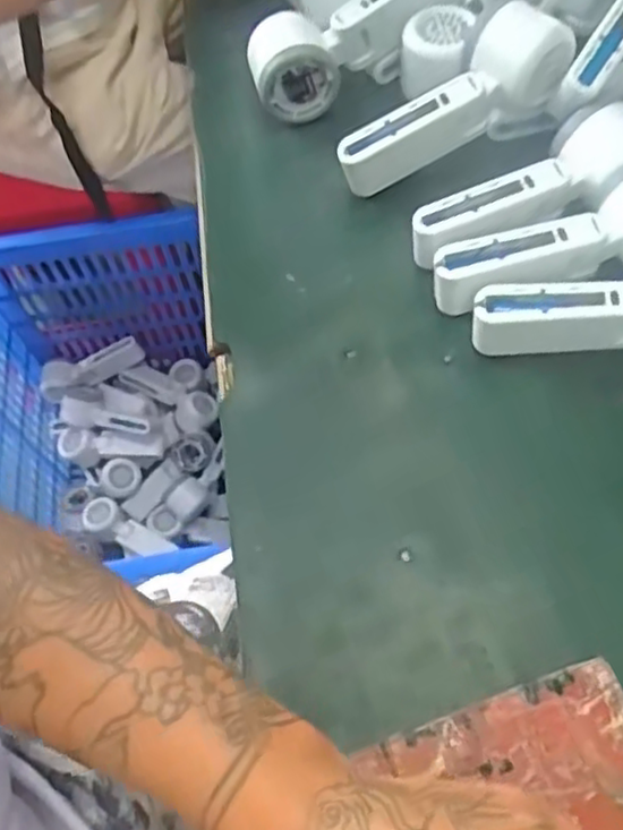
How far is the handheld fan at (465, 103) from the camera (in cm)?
49.5
